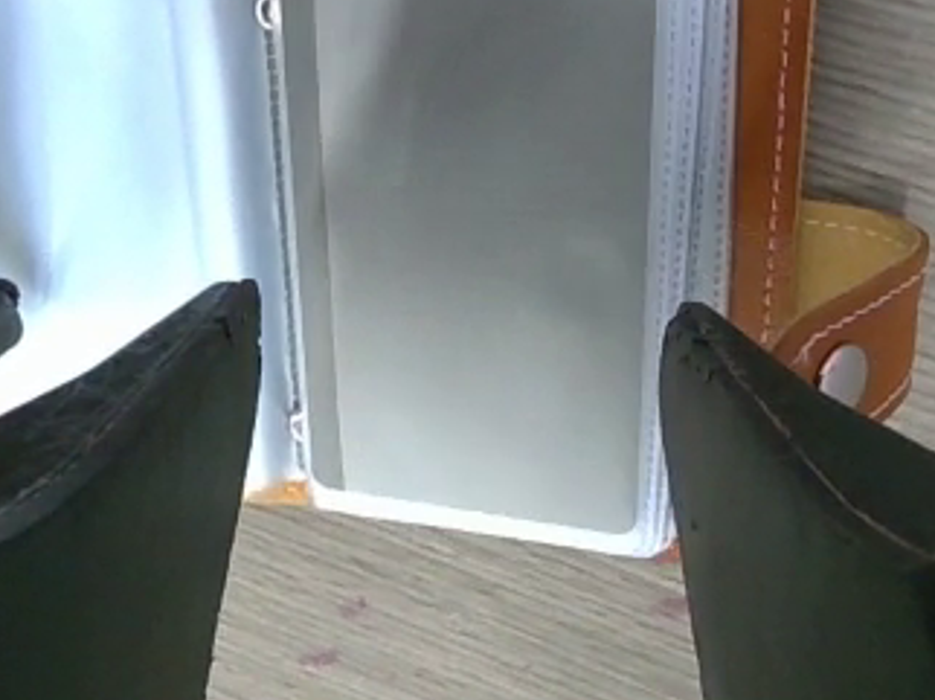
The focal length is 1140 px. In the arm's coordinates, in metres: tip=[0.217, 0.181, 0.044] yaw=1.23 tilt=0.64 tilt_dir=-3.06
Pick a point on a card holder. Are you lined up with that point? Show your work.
Card holder: at (486, 135)
Where the gripper would land if lowered vertically: (498, 266)
Offset right in the picture ≈ -0.002 m
Offset up in the picture ≈ 0.020 m
Picture right, in the arm's axes = (cos(yaw), sin(yaw)) = (cos(1.23), sin(1.23)) = (0.334, 0.942)
Picture up, in the arm's axes = (-sin(yaw), cos(yaw)) = (-0.942, 0.334)
Move = offset right × picture right + offset up × picture up = -0.002 × (0.334, 0.942) + 0.020 × (-0.942, 0.334) = (-0.020, 0.005) m
Target = tip + move = (0.217, 0.181) + (-0.020, 0.005) = (0.197, 0.186) m
Distance to move = √((-0.020)² + 0.005²) = 0.021 m
Lined up (within 0.02 m)? 0.021 ≥ 0.02, so no
